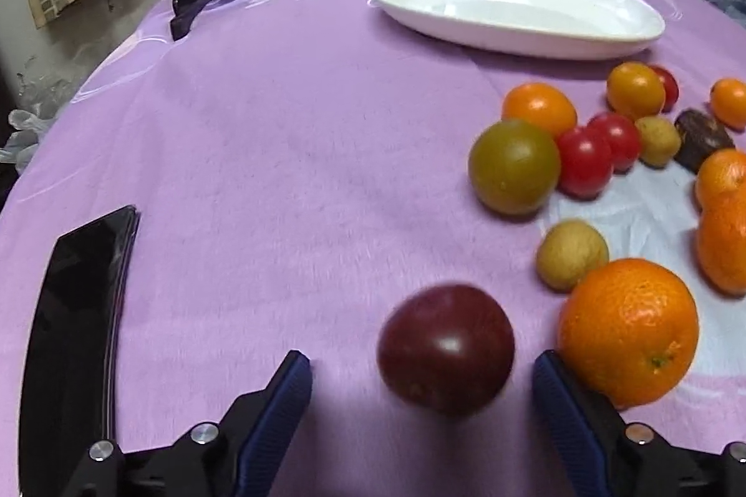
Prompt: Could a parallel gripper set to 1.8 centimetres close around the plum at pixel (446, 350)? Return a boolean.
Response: false

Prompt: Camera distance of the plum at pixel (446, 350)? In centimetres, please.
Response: 9.4 centimetres

